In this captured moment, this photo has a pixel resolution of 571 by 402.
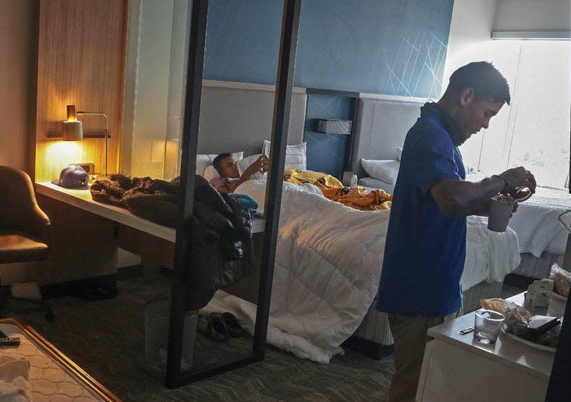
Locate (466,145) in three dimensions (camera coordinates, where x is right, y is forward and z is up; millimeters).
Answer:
(2300, 8769, 704)

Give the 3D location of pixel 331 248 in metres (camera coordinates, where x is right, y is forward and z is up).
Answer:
(0.25, 3.70, -0.27)

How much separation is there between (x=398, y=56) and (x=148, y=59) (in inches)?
132

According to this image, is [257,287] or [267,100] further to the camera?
[267,100]

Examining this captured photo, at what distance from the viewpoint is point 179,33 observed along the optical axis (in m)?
4.52

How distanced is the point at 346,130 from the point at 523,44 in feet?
10.7

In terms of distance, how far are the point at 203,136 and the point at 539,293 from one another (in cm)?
310

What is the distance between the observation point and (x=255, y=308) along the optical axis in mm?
3886

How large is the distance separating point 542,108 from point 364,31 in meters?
3.22

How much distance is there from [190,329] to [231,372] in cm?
33

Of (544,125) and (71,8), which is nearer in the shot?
(71,8)

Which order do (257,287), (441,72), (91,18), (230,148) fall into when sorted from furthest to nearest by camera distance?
1. (441,72)
2. (230,148)
3. (91,18)
4. (257,287)

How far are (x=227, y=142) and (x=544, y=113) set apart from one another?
506cm

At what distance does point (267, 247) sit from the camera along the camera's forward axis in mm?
3371

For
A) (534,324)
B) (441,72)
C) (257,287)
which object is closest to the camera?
(534,324)

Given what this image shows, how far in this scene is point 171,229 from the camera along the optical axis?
3057mm

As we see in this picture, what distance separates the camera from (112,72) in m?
4.31

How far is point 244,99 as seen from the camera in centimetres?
515

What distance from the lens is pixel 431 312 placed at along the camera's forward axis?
2.28m

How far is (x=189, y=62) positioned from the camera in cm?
284

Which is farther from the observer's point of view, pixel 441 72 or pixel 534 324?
pixel 441 72

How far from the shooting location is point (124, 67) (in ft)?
14.3

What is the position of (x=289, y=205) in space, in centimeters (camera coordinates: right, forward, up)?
(2, 408, -3)
